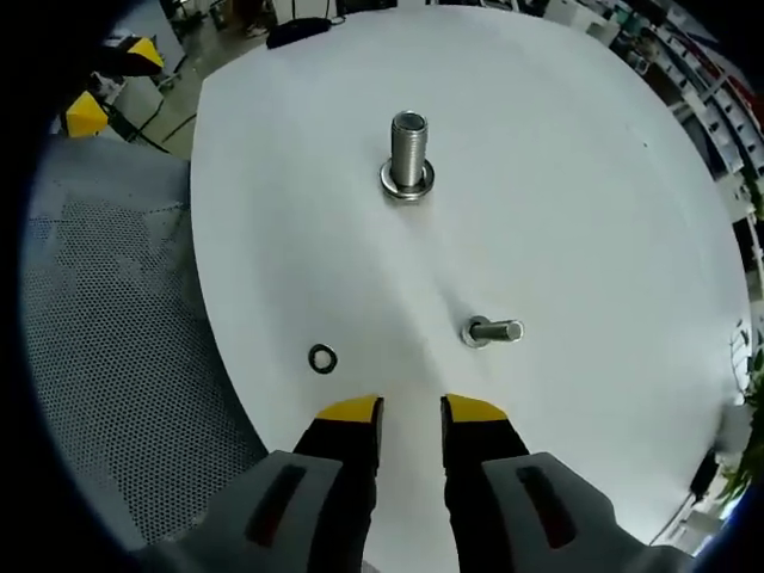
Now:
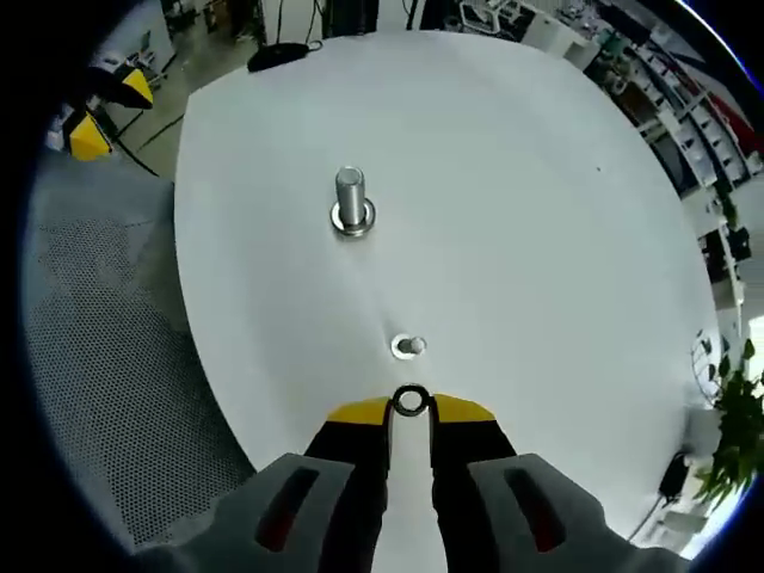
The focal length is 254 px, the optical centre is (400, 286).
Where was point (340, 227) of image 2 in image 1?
[393, 189]
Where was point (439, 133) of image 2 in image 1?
[488, 96]
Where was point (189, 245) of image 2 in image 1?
[208, 222]
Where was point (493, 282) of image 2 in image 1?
[564, 257]
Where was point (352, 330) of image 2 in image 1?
[410, 312]
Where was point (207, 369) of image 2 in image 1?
[229, 364]
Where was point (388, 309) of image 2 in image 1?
[453, 287]
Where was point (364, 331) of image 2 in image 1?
[425, 314]
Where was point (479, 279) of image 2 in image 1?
[550, 253]
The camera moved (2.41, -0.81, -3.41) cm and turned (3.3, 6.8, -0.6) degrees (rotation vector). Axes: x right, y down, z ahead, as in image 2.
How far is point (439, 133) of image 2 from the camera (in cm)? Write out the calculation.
Same point in image 1: (488, 96)
Lens distortion: too large to triangulate
Depth ≈ 25.5 cm
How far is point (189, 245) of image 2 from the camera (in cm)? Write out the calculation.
Same point in image 1: (208, 222)
Lens distortion: too large to triangulate
Depth ≈ 18.7 cm
